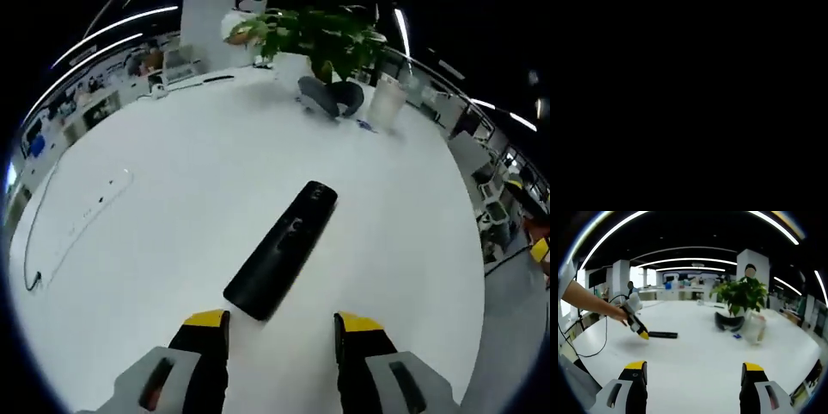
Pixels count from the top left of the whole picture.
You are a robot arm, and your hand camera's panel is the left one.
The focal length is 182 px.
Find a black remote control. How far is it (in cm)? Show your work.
Position in the image: (282, 250)
Edge pixels: (266, 235), (304, 263)
Apparent size = sqrt((304 - 266)^2 + (263 - 235)^2) = 47 px
Real size: about 4.2 cm
Distance = focal length * real size / apparent size = 182 * 4.2 / 47 = 16.3 cm
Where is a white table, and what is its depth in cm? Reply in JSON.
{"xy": [155, 215], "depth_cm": 16.3}
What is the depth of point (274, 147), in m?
0.25
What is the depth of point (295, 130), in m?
0.29
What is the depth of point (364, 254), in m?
0.18
